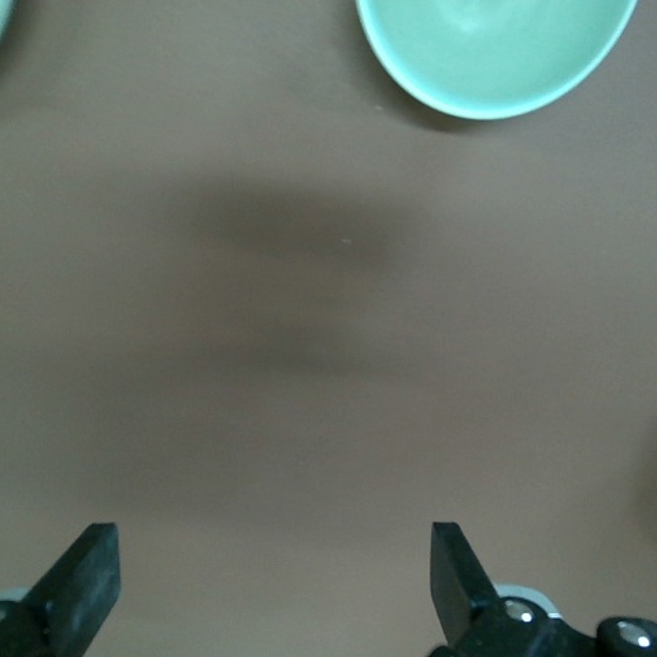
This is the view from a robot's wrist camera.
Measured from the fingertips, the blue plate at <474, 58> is 268 millimetres away.
